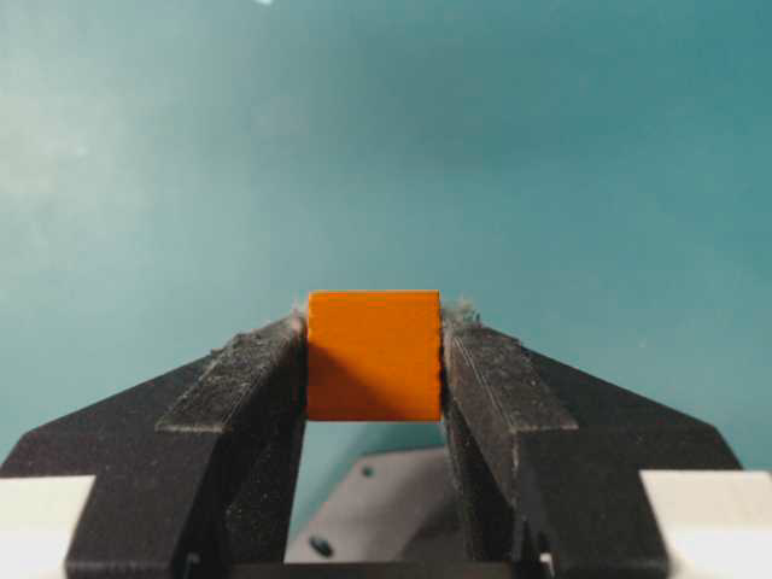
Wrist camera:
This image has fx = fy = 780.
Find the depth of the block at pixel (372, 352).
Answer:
I'd estimate 14 cm.
